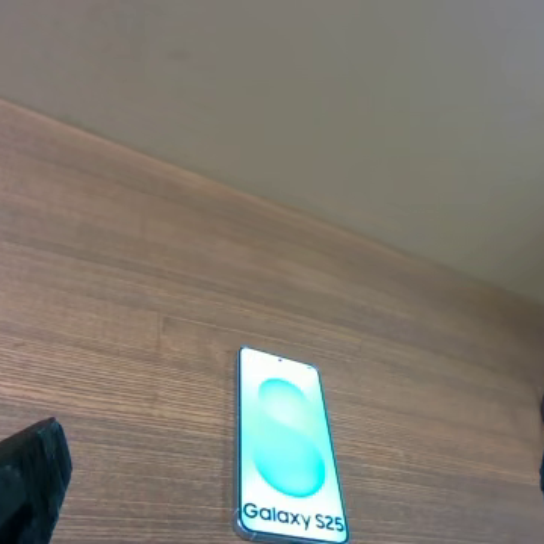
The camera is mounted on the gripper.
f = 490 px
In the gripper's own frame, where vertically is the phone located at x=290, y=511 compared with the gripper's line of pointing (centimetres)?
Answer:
17.5 cm down
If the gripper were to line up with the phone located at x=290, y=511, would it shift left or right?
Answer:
left
